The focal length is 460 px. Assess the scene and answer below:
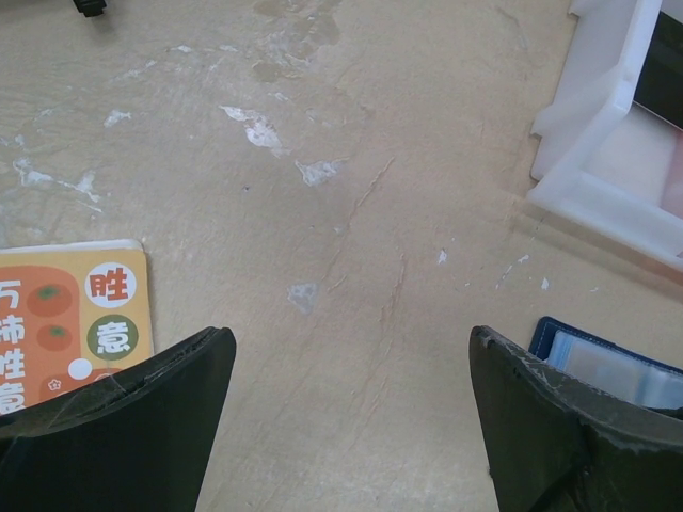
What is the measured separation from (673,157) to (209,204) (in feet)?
1.005

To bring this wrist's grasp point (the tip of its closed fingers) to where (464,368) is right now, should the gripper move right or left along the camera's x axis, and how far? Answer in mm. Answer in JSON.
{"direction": "right", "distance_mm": 71}

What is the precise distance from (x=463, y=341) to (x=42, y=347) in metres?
0.217

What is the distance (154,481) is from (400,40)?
0.261 metres

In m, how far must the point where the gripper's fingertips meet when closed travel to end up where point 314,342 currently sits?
0.109

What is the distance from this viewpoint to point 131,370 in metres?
0.103

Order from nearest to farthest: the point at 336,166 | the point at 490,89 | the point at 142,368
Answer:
the point at 142,368
the point at 336,166
the point at 490,89

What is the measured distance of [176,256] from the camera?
0.800 ft

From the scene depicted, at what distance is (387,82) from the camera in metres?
0.270

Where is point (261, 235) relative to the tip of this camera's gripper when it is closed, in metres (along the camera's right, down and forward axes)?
(-0.045, -0.038, 0.104)

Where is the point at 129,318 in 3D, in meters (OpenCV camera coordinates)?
(-0.103, 0.030, 0.230)

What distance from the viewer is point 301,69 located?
0.858ft

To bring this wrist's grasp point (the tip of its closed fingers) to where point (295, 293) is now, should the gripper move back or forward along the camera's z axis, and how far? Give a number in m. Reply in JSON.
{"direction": "forward", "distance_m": 0.105}

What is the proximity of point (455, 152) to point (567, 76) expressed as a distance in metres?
0.089

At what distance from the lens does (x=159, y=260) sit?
24.2cm

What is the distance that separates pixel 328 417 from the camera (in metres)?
0.252

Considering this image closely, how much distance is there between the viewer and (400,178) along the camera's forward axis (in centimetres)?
26.8

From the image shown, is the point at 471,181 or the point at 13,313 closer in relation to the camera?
the point at 13,313

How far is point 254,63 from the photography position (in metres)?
0.257

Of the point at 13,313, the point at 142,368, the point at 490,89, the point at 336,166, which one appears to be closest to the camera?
the point at 142,368

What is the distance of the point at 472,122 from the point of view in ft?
0.913

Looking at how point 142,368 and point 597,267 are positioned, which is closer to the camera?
point 142,368

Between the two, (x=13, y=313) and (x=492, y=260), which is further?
(x=492, y=260)

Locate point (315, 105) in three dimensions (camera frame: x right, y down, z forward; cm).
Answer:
(-1.4, -8.6, 26.2)

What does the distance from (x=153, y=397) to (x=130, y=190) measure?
0.569ft

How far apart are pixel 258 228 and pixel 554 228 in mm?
183

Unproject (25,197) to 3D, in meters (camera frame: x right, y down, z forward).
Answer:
(-0.154, -0.028, 0.234)
